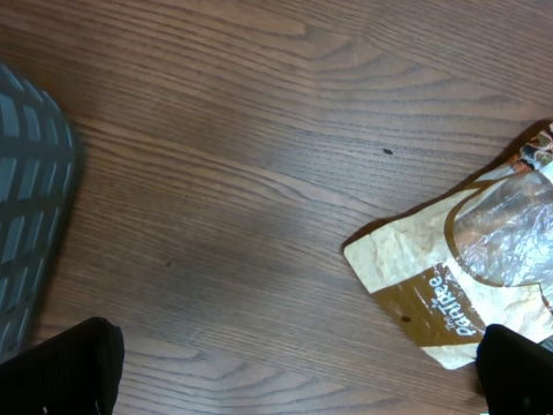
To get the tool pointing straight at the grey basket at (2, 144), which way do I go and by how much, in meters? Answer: Left: 0.143 meters / up: 0.021 meters.
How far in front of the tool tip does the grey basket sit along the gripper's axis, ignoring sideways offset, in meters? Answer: 0.104 meters.
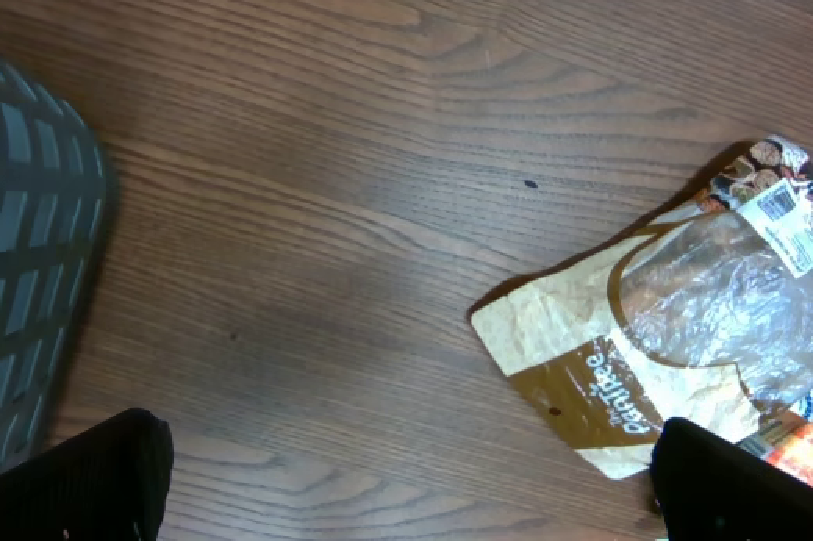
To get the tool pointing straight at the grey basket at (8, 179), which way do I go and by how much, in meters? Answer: Left: 0.143 meters / up: 0.019 meters.
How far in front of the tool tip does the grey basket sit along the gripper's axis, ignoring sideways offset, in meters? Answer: 0.104 meters.
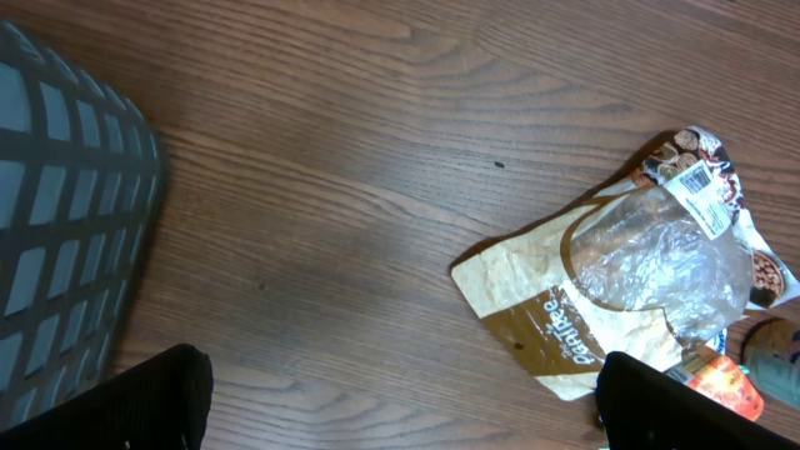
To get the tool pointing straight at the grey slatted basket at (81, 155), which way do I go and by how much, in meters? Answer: Left: 0.143 meters / up: 0.021 meters.
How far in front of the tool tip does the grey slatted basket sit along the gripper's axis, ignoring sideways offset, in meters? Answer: 0.104 meters.
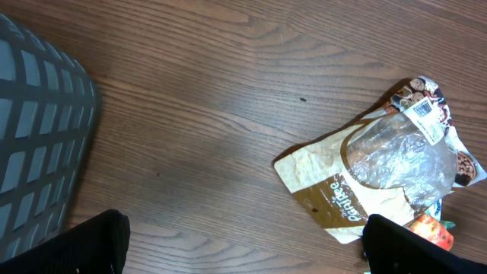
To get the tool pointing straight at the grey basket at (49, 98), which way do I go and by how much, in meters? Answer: Left: 0.146 meters / up: 0.018 meters.
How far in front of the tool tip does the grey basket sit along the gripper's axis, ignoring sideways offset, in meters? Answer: 0.106 meters.
